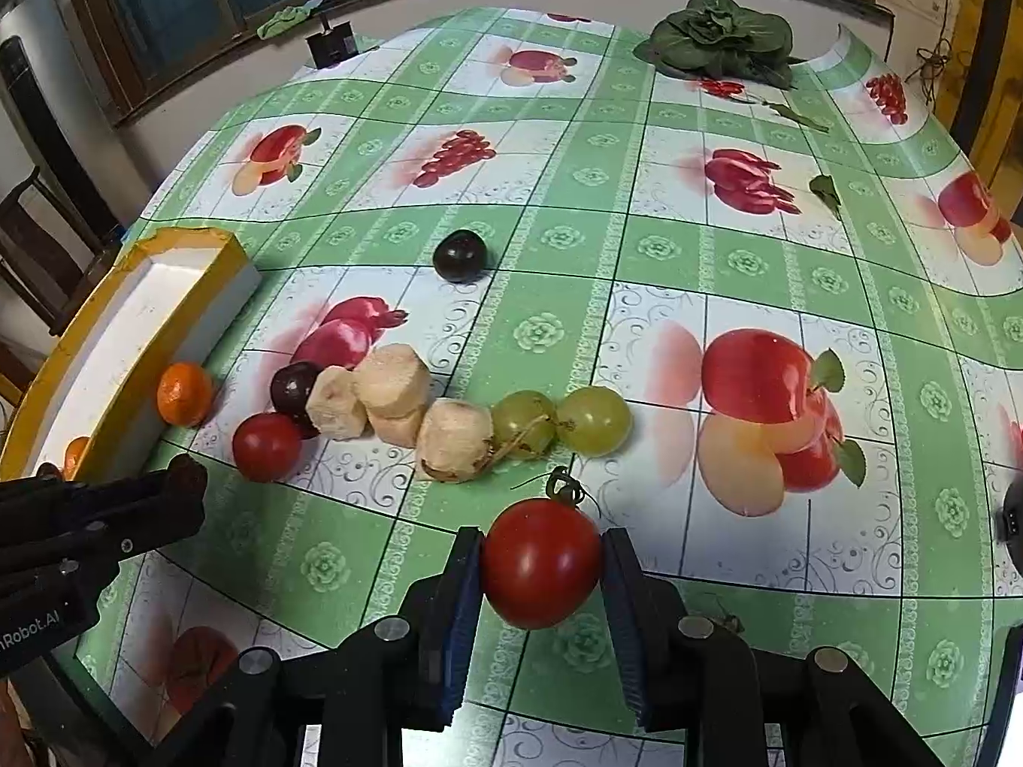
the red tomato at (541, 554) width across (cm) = 2.9
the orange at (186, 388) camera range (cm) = 19.0
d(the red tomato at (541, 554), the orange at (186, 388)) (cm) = 20.9
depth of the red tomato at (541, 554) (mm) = 104
